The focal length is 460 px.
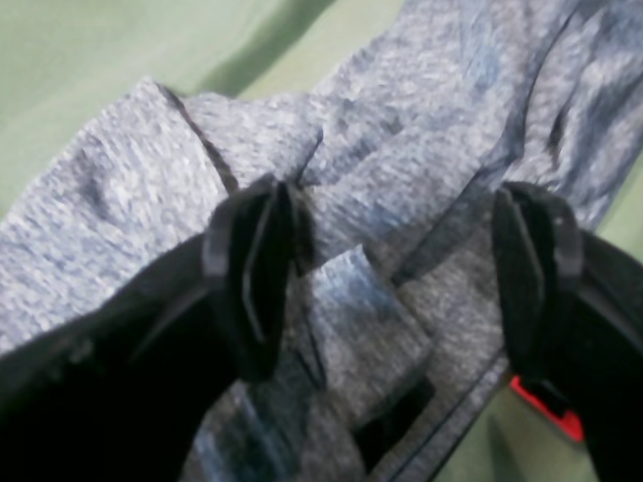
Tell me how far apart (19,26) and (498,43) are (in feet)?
0.639

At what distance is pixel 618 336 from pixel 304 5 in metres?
0.191

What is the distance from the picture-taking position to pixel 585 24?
0.537ft

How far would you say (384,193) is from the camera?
0.144m

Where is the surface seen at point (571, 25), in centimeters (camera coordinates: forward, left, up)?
(16.4, -9.6, 8.3)

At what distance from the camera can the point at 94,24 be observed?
209mm

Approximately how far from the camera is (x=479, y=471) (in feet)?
0.486

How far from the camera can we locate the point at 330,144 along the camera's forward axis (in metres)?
0.155

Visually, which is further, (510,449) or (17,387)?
(510,449)

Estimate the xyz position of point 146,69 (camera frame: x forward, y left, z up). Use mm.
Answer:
(200, 69, 69)

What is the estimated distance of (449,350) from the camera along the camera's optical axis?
0.146 m

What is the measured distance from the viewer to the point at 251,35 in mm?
200

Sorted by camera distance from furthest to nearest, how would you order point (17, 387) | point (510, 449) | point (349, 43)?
point (349, 43) > point (510, 449) > point (17, 387)

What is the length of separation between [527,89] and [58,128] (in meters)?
0.179

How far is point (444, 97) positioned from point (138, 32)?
0.131m

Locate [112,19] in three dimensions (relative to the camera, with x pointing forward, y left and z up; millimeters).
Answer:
(208, 85, 92)

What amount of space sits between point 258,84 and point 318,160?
0.062 metres

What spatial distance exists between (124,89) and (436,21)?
0.126m

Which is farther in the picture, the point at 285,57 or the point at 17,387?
the point at 285,57

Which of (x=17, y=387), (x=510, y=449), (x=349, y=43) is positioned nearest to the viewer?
(x=17, y=387)

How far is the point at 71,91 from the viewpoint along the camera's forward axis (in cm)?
20.1

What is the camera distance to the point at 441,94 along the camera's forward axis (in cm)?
16.2
